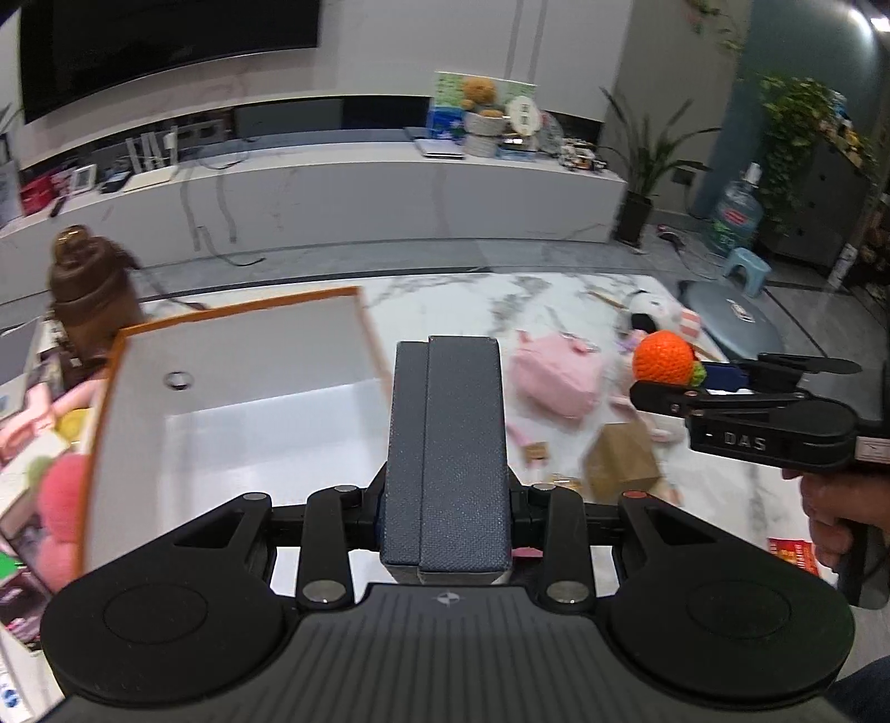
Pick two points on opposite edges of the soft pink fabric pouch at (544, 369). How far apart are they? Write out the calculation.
Actual size ~ 8.6 cm
Edge pixels: (512, 360), (599, 385)
Size in pixels = sqrt((599 - 512)**2 + (385 - 360)**2) = 91 px
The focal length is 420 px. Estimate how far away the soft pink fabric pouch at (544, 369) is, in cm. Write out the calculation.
Distance from the camera = focal length * actual size / size in pixels = 420 * 8.6 / 91 = 39.7 cm
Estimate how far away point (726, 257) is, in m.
1.800
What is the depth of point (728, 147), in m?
1.593
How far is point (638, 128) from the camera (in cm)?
144.3
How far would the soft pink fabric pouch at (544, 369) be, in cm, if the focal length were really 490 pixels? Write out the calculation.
Distance from the camera = focal length * actual size / size in pixels = 490 * 8.6 / 91 = 46.3 cm
